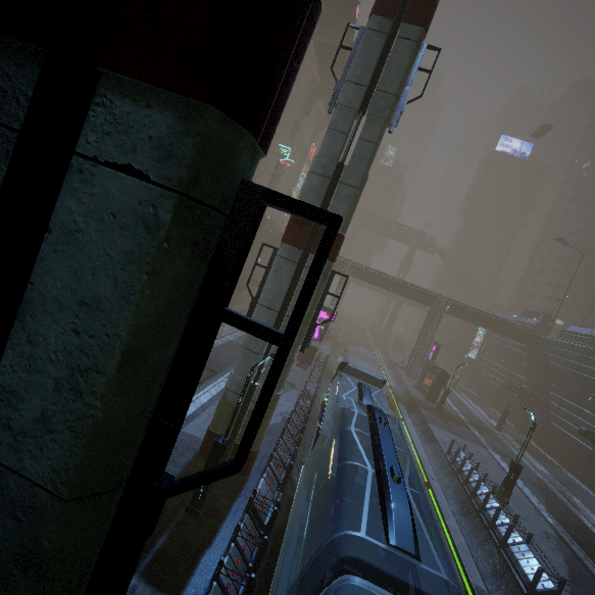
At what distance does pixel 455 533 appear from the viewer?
51.1 ft

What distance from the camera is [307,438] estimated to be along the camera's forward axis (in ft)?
63.7

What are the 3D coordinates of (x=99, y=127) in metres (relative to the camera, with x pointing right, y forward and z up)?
(-1.20, 1.96, 1.04)

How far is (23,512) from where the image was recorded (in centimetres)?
212

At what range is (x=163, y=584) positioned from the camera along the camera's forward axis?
27.3ft

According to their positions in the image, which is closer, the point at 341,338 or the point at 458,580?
the point at 458,580

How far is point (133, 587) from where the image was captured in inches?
315

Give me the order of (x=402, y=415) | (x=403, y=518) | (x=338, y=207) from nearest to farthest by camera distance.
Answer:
(x=403, y=518) → (x=338, y=207) → (x=402, y=415)

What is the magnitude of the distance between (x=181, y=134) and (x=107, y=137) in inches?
18.7

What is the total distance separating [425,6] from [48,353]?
1552 centimetres

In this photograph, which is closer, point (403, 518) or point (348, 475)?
point (403, 518)

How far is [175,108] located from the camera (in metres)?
1.88

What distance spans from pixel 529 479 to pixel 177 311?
3249 cm

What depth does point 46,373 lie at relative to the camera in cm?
206

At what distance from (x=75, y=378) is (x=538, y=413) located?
157ft

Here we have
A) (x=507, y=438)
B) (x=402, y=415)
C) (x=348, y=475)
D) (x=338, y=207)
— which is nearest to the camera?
(x=348, y=475)

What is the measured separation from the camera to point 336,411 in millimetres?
15074

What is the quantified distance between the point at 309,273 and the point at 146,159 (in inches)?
47.0

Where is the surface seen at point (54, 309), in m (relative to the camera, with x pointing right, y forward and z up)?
(-1.50, 2.04, -0.07)

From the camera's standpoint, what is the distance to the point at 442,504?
1755 centimetres

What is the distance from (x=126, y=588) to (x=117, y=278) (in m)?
2.24

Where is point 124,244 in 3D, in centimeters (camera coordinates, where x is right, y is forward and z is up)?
(-104, 196, 32)

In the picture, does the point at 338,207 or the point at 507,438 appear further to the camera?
the point at 507,438
